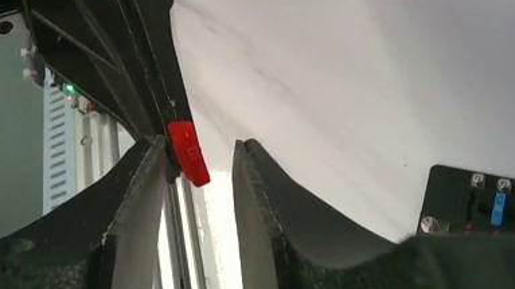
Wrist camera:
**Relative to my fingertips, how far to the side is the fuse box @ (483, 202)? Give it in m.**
right: 0.18

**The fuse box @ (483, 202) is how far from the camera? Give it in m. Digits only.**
0.33

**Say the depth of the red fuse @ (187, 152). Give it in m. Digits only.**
0.15

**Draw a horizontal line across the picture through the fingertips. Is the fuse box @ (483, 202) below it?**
yes

